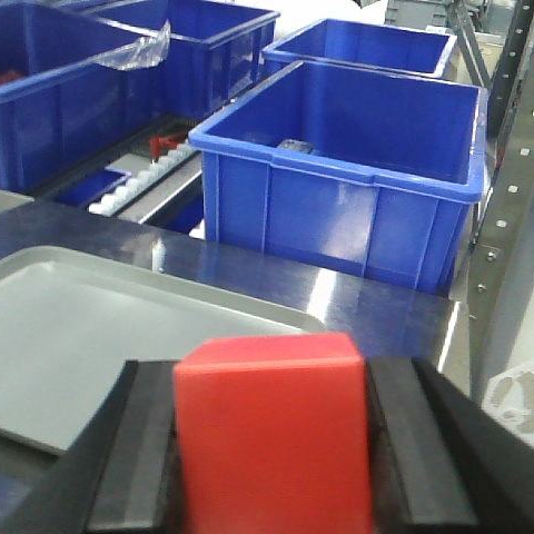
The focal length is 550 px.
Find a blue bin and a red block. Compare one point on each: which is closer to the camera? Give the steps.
Blue bin: at (340, 167), depth ≈ 65.4 cm
Red block: at (274, 435), depth ≈ 9.5 cm
Compare the depths: 9.5 < 65.4
Closer: red block
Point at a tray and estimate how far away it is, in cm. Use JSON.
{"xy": [63, 335], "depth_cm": 53.0}
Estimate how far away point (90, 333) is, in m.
0.536
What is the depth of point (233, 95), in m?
1.365
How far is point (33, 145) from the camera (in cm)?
85.9
